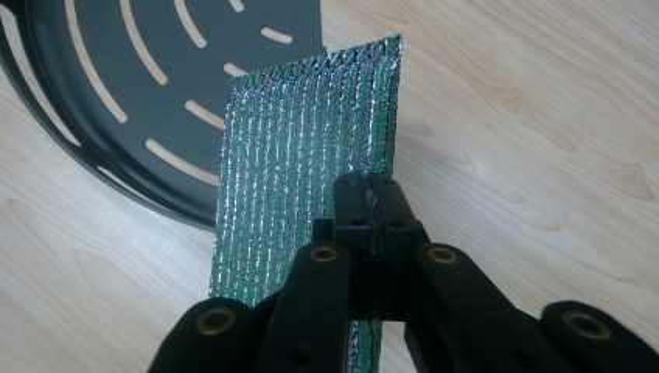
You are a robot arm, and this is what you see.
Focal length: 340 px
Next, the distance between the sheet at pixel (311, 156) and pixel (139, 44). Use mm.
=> 199 millimeters
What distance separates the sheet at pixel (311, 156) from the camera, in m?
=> 0.144 meters
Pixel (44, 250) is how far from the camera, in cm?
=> 23.1 centimeters
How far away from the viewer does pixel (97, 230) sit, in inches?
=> 9.2 inches
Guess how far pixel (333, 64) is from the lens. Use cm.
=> 13.8 centimeters
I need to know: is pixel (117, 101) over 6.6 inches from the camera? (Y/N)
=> Y
